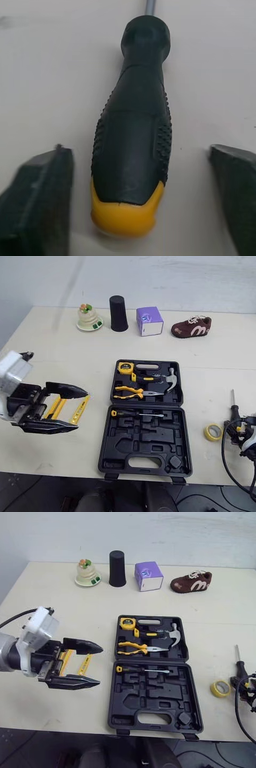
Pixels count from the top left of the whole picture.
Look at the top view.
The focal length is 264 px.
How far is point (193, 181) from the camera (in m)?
0.096
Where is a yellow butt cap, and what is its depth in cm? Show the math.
Pixel: (126, 218)
Edge pixels: (91, 208), (156, 209)
Size in the image = sqrt((156 - 91)**2 + (209 - 208)**2) = 65 px
Real size ~ 1.9 cm
Distance = focal length * real size / size in the image = 264 * 1.9 / 65 = 7.7 cm
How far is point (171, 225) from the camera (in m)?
0.089
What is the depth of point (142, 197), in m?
0.074
